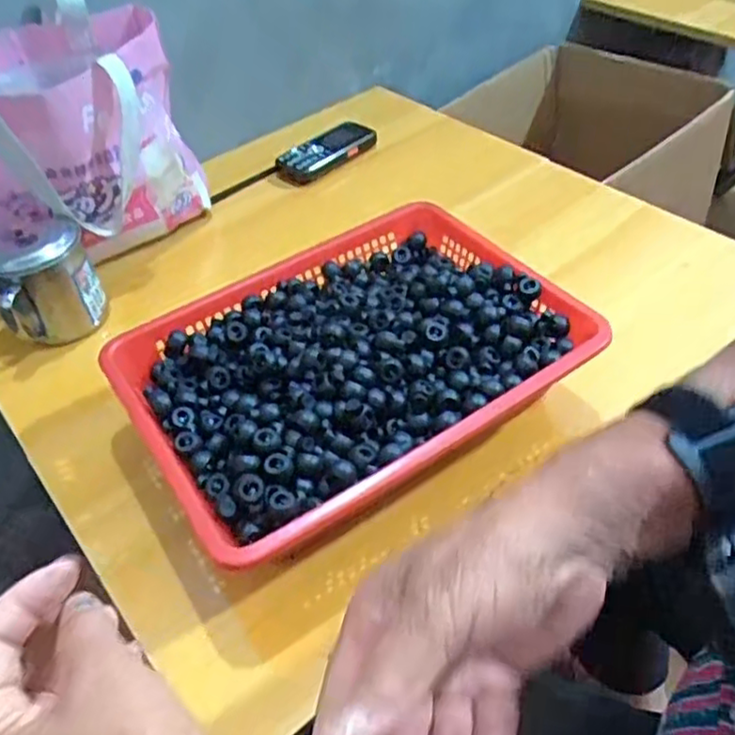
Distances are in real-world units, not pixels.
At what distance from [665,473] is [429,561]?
0.311 ft

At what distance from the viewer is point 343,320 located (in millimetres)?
490

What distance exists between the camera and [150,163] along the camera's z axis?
641 millimetres

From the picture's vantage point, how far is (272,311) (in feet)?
1.73

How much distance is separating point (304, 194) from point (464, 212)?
182 mm

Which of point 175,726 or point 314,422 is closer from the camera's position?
point 175,726

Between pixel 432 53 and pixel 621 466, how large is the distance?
0.92 m

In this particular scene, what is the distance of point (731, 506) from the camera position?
25.8 centimetres

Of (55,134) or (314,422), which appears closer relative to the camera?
(314,422)

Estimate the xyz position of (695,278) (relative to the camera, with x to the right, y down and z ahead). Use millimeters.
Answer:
(292, -79, 609)

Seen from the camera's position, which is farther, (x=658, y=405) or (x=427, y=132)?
(x=427, y=132)

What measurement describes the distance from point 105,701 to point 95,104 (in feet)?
1.60

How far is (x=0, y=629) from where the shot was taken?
0.26 m

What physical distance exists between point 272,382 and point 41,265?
25.5 cm

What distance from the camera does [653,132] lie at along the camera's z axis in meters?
1.01

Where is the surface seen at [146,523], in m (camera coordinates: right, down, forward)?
(-0.151, 0.107, 0.467)

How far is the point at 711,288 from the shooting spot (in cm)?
60.5

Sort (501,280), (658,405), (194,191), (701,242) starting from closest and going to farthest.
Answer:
(658,405) → (501,280) → (701,242) → (194,191)

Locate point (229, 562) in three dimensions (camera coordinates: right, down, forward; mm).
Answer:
(-73, 104, 366)

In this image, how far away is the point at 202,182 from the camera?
703mm

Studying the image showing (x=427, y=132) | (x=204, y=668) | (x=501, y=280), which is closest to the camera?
(x=204, y=668)

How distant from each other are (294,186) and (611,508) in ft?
1.96

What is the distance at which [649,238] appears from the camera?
631 millimetres
